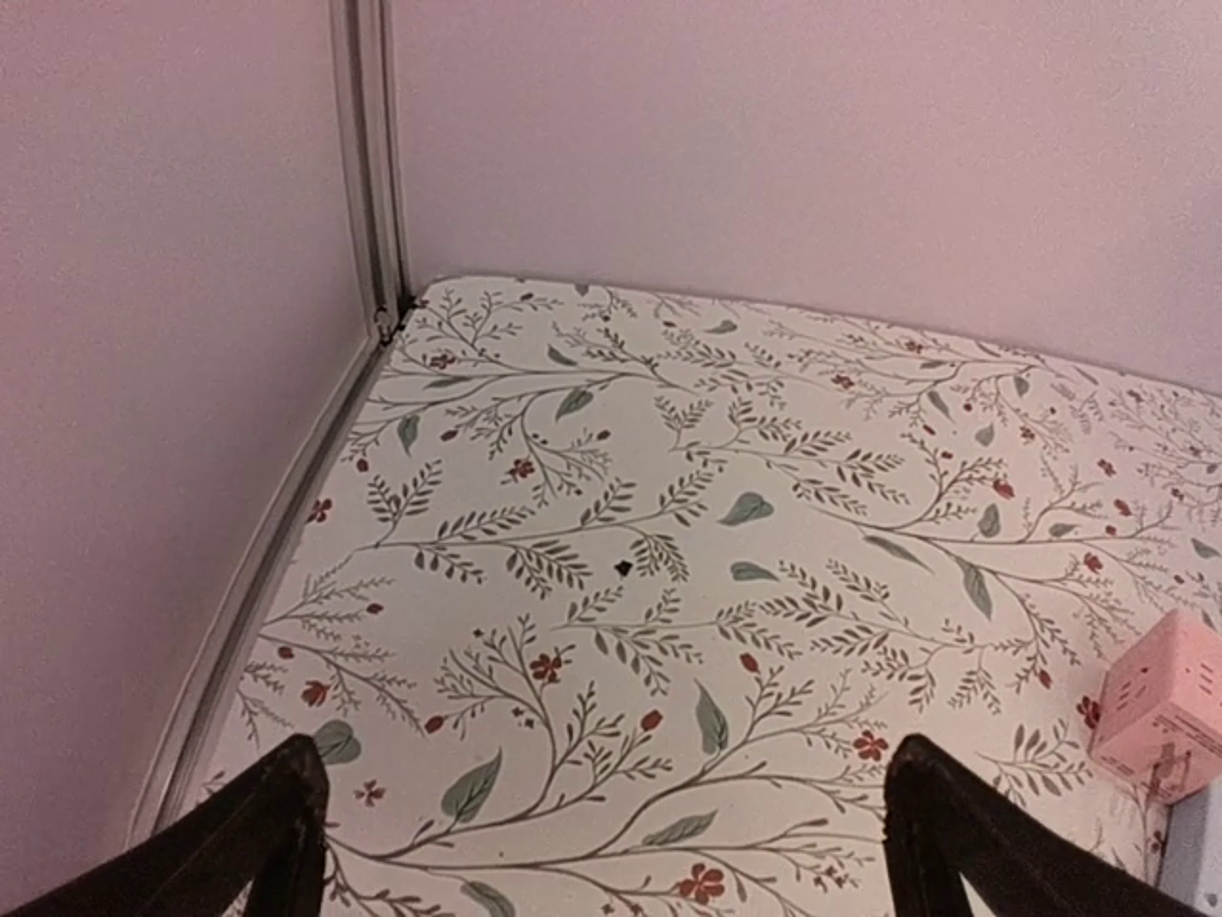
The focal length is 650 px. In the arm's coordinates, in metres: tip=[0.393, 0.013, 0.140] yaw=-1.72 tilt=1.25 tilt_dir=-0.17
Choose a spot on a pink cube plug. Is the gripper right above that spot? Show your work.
Pink cube plug: at (1142, 717)
Going straight down, the gripper lands at: (579, 897)
Offset right in the picture ≈ 0.235 m
Offset up in the picture ≈ 0.033 m
Picture right, in the arm's axes = (cos(yaw), sin(yaw)) = (cos(-1.72), sin(-1.72)) = (-0.149, -0.989)
Picture up, in the arm's axes = (-sin(yaw), cos(yaw)) = (0.989, -0.149)
Move = offset right · picture right + offset up · picture up = 0.235 · (-0.149, -0.989) + 0.033 · (0.989, -0.149) = (-0.002, -0.237) m
Goal = tip + move = (0.393, 0.013) + (-0.002, -0.237) = (0.391, -0.224) m
Distance to move = √((-0.002)² + (-0.237)²) = 0.237 m
Lined up (within 0.02 m)? 0.237 ≥ 0.02, so no
